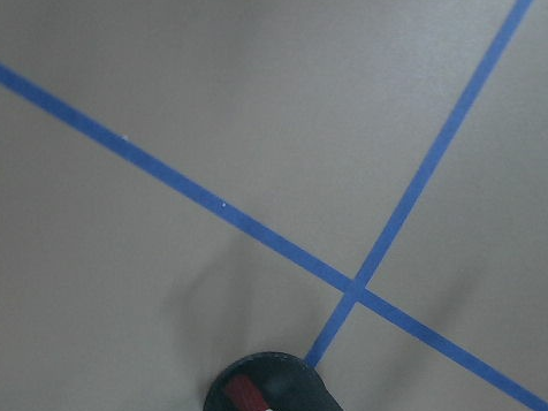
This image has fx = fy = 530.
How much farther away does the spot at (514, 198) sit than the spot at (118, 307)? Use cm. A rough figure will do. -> The spot at (514, 198) sits deeper in the scene than the spot at (118, 307), by 6 cm.
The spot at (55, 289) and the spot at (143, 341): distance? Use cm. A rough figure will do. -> Measured point to point, the spot at (55, 289) and the spot at (143, 341) are 6 cm apart.
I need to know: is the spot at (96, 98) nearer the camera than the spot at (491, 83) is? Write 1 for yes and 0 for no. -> 1
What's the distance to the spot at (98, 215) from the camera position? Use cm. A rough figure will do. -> As far as I can tell, the spot at (98, 215) is 31 cm from the camera.
